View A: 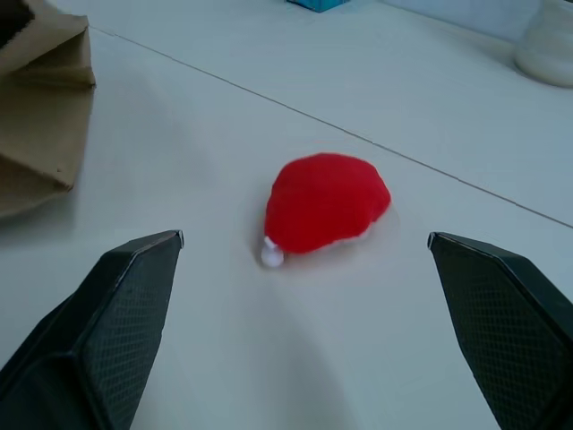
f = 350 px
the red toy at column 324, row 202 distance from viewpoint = 174 millimetres
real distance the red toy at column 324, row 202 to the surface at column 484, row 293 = 104 millimetres
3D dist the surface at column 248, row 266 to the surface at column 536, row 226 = 196 millimetres
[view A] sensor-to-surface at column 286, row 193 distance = 178 millimetres
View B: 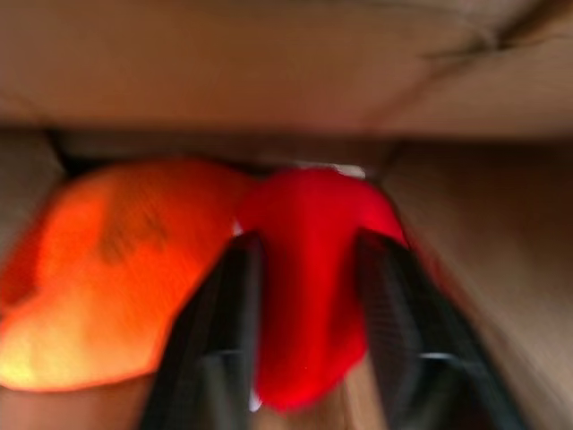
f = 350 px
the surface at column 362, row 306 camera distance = 89 millimetres
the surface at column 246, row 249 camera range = 82 millimetres
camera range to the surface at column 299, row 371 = 86 millimetres
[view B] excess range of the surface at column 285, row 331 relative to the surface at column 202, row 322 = 21 millimetres
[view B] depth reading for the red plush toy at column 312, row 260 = 88 millimetres
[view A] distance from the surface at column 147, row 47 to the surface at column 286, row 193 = 297 millimetres
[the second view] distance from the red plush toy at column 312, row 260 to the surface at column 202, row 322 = 32 millimetres
